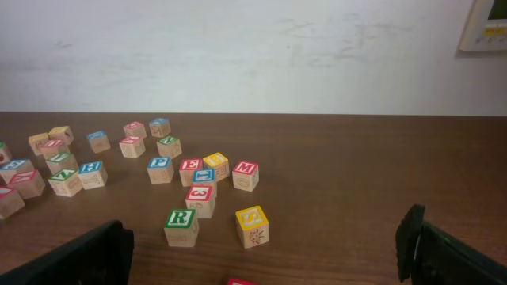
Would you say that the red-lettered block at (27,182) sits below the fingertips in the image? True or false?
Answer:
False.
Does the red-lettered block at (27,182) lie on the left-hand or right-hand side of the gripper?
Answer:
In the photo, the red-lettered block at (27,182) is found to the left of the gripper.
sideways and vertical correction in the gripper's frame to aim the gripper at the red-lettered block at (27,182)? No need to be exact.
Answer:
Aligning the claw with the red-lettered block at (27,182) in the gripper's own frame takes 34 centimeters left and 14 centimeters down.
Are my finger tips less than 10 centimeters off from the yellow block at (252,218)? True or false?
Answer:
False.
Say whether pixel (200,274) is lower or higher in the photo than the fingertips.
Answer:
In the photo, pixel (200,274) appears lower than the fingertips.
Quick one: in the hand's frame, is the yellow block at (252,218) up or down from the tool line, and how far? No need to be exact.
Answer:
The gripper's vertical error to the yellow block at (252,218), expressed in its own frame, is 13 centimeters down.
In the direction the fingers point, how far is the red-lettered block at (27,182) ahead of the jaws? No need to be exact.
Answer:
Along where the gripper points, the separation between its tips and the red-lettered block at (27,182) is 25 centimeters.
